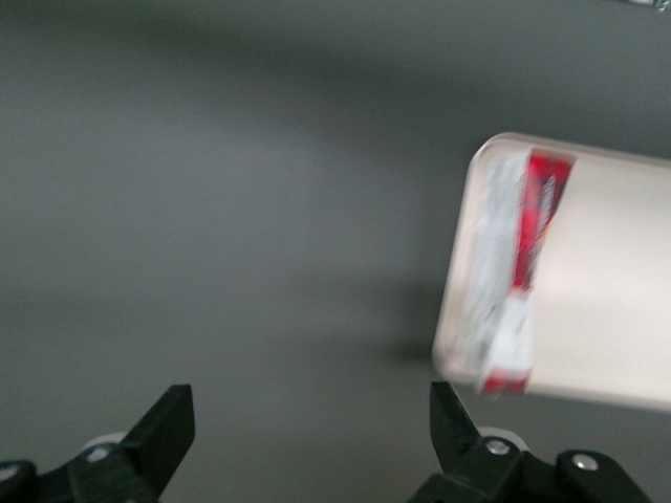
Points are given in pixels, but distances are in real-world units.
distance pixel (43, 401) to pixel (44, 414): 0.6 inches
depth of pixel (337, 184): 16.8 inches
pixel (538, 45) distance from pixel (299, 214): 12.0 inches
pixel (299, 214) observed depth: 16.9 inches
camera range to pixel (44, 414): 17.4 inches
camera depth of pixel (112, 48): 15.9 inches
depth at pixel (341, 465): 18.3 inches
